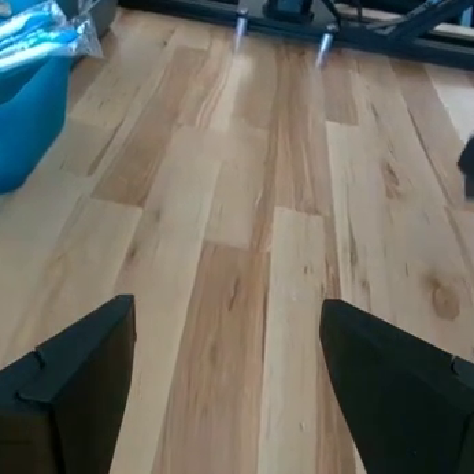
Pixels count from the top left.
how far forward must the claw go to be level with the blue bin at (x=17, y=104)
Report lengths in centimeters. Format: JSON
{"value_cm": 17.6}
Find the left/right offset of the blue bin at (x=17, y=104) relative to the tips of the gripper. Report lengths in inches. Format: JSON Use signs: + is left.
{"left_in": 4.4}
